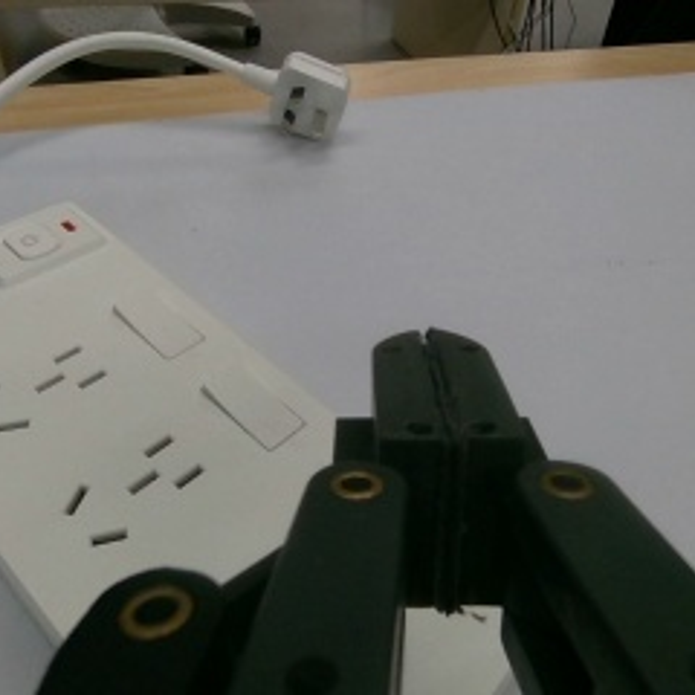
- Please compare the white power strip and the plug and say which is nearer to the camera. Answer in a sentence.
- That's the white power strip.
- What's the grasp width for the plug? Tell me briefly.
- About 0.034 m, judging by the image.
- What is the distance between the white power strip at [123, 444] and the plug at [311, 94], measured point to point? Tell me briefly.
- Just about 0.212 m.
